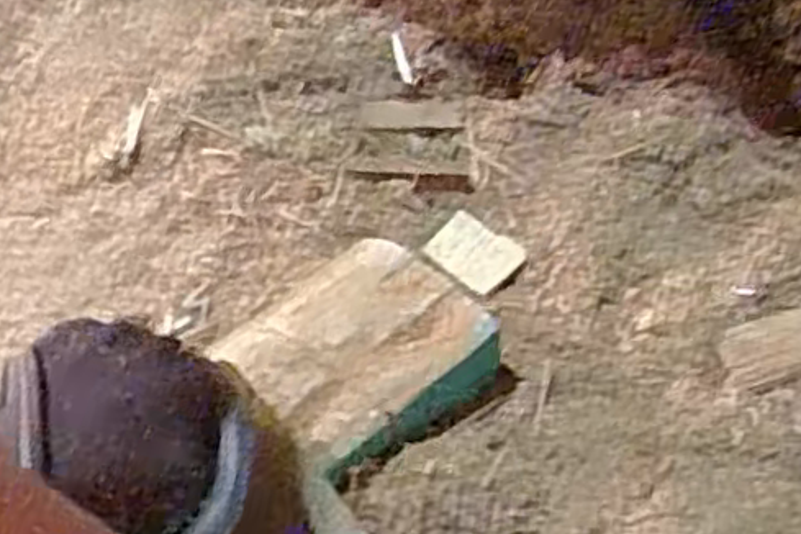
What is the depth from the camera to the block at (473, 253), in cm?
53.7
